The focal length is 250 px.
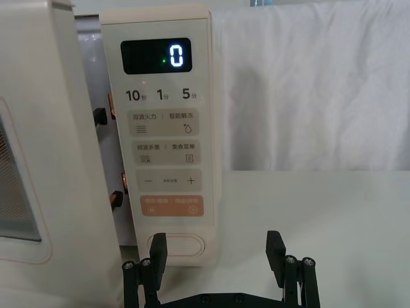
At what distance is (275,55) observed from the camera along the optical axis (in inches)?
19.44

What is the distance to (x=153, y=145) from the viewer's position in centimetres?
21.4

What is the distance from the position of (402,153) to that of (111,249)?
1.999 feet

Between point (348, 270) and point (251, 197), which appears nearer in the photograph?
point (348, 270)

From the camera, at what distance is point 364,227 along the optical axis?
0.331 m

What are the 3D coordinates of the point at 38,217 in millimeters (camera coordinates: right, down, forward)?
(-101, 38, 151)

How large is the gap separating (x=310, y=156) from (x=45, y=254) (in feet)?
1.726

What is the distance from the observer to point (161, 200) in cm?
23.3

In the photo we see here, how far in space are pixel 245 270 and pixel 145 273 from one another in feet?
0.524

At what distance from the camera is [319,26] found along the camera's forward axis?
0.469m

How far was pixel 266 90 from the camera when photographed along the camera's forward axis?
1.700 ft

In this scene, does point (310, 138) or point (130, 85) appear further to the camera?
point (310, 138)

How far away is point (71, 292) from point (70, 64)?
0.144 metres

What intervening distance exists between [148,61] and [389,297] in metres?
0.305

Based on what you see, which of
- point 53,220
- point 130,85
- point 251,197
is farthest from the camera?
point 251,197

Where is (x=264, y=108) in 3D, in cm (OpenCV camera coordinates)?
(12.6, -9.8, 53.2)

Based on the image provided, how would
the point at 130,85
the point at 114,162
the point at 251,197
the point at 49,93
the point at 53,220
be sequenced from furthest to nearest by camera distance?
the point at 251,197, the point at 114,162, the point at 130,85, the point at 53,220, the point at 49,93

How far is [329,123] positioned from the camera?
0.529 meters

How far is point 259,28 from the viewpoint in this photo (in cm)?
48.0

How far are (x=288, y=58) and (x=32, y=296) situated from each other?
516 mm

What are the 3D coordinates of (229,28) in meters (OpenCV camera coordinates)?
(0.048, -0.245, 0.487)

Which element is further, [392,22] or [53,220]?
[392,22]

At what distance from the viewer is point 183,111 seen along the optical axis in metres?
0.201
